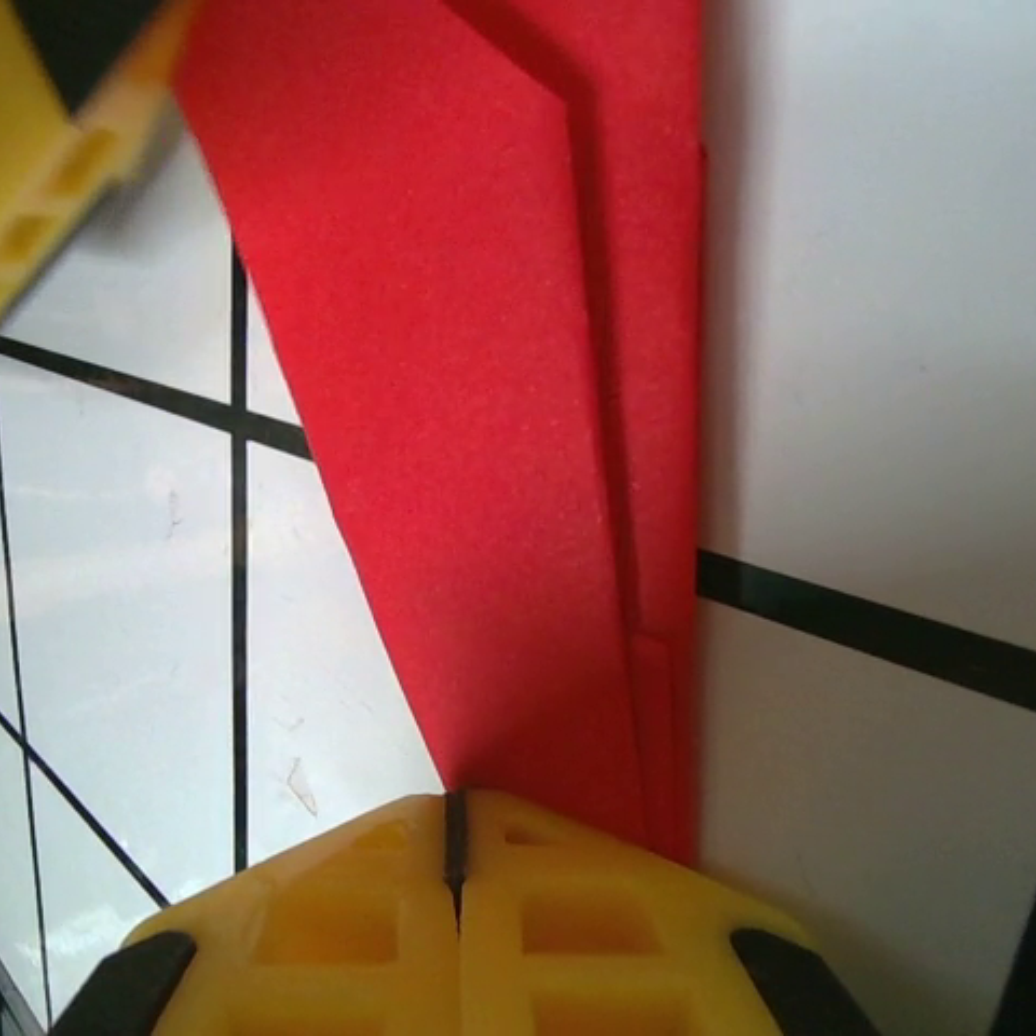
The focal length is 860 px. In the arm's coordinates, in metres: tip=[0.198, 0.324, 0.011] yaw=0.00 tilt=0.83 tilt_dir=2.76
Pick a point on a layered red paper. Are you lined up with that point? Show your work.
Layered red paper: at (458, 182)
Where the gripper would land if lowered straight down: (485, 828)
Offset right in the picture ≈ 0.005 m, ignoring height (the point only appears left of the landing spot because of the viewpoint)
Offset up in the picture ≈ 0.067 m
Picture right, in the arm's axes = (cos(yaw), sin(yaw)) = (cos(0.00), sin(0.00)) = (1.000, 0.000)
Picture up, in the arm's axes = (-sin(yaw), cos(yaw)) = (0.000, 1.000)
Move = offset right · picture right + offset up · picture up = 0.005 · (1.000, 0.000) + 0.067 · (0.000, 1.000) = (0.005, 0.067) m
New position = tip + move = (0.198, 0.324) + (0.005, 0.067) = (0.203, 0.391) m
Distance to move = √(0.005² + 0.067²) = 0.067 m
Lined up (within 0.02 m)? 0.067 ≥ 0.02, so no
